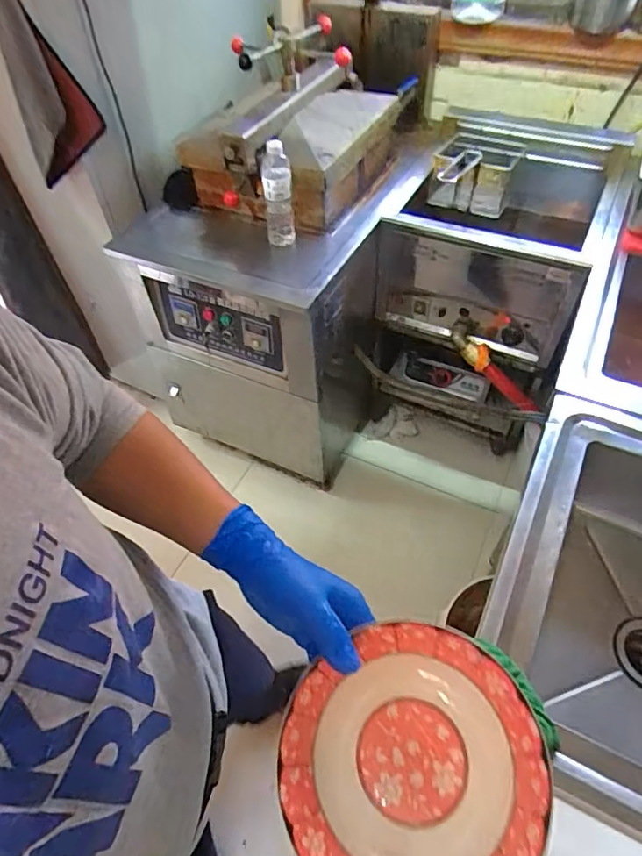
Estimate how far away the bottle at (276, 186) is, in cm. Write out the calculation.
Endpoints: (274, 138), (282, 247)
Real span: about 24.5 cm
Apparent span = sqrt((282 - 274)^2 + (247 - 138)^2) = 109 px
Focal length: about 510 px
Distance = focal length * real span / apparent span = 510 * 24.5 / 109 = 114.6 cm
